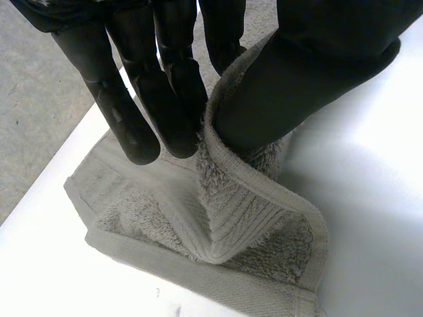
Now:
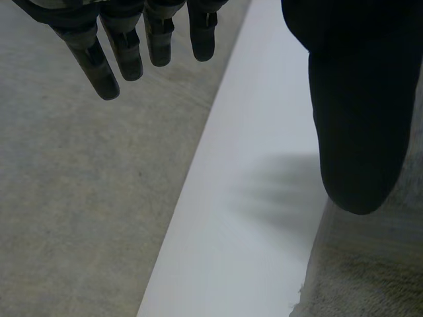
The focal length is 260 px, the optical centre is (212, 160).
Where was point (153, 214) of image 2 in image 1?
[23, 163]
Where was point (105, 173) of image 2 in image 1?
out of view
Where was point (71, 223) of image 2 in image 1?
out of view
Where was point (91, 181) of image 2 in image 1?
out of view
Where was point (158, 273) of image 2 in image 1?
[11, 218]
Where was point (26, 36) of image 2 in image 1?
out of view
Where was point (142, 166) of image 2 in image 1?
[21, 115]
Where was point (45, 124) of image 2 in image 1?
out of view
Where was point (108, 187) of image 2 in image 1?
out of view
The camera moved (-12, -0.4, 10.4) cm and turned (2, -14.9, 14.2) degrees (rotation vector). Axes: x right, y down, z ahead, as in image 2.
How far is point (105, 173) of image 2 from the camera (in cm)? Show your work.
In image 1: out of view, so can't triangulate
Estimated depth ≈ 52.4 cm
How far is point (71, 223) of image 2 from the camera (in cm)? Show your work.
In image 1: out of view, so can't triangulate
Estimated depth ≈ 49.9 cm
